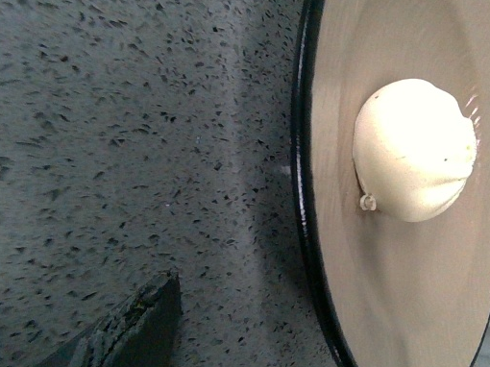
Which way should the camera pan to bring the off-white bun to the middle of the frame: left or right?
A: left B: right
B: right
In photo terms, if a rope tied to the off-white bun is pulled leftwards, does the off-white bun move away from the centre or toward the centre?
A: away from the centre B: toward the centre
B: toward the centre
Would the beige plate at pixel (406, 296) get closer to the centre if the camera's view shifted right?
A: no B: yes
B: yes
